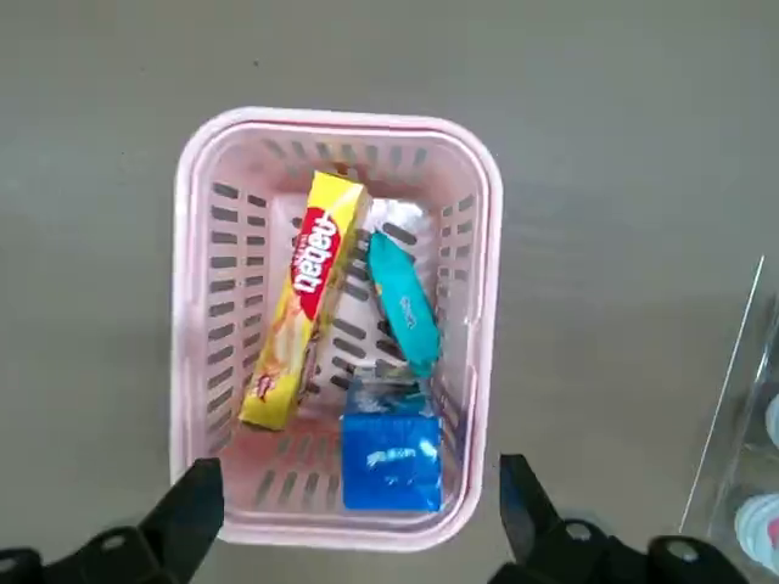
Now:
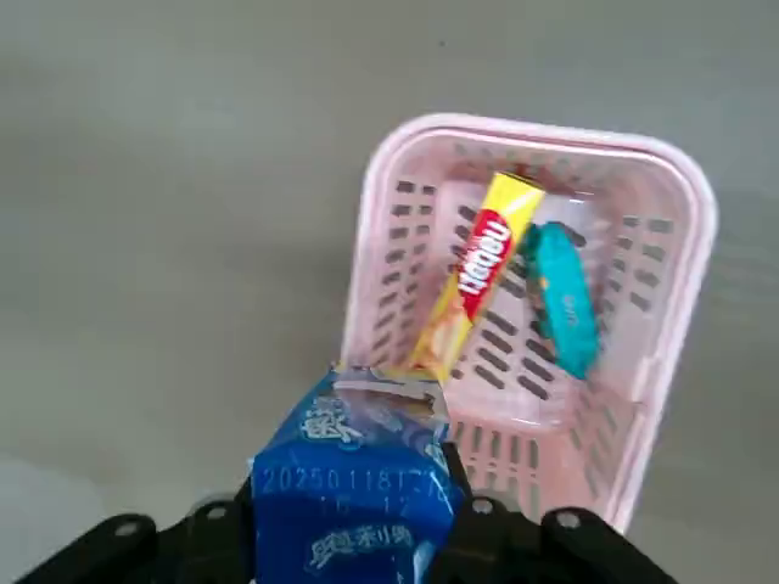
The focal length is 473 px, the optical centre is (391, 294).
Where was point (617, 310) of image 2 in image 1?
[448, 292]
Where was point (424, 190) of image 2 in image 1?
[250, 199]
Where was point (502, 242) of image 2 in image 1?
[329, 237]
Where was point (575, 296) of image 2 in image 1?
[409, 287]
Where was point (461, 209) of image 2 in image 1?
[294, 221]
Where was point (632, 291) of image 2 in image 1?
[455, 269]
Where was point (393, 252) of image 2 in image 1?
[221, 258]
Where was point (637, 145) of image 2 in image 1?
[427, 124]
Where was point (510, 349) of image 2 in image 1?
[363, 354]
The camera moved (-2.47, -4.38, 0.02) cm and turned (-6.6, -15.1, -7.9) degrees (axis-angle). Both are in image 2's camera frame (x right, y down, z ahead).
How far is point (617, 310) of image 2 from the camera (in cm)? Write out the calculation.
Same point in image 1: (448, 292)
Lens distortion: small
Corrected for the turn = (448, 292) rotated by (6.6, 15.1, 7.9) degrees = (586, 253)
Shift in y = 253 − 310 = -57 px
Pixels from centre = 253 − 294 = -41 px
Depth = (focal length × move down − pixels from centre × move ahead) ÷ shift = (473 × (-4.38) − (-41) × 0.02) ÷ (-57) = (-2071.74 − (-0.82)) ÷ (-57) = -2070.92 ÷ (-57) = 36.3 cm
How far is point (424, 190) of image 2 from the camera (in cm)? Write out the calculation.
Same point in image 1: (250, 199)
Lens distortion: small
Corrected for the turn = (250, 199) rotated by (6.6, 15.1, 7.9) degrees = (394, 135)
Shift in y = 135 − 190 = -55 px
Pixels from centre = 135 − 294 = -159 px
Depth = (focal length × move down − pixels from centre × move ahead) ÷ shift = (473 × (-4.38) − (-159) × 0.02) ÷ (-55) = (-2071.74 − (-3.18)) ÷ (-55) = -2068.56 ÷ (-55) = 37.6 cm
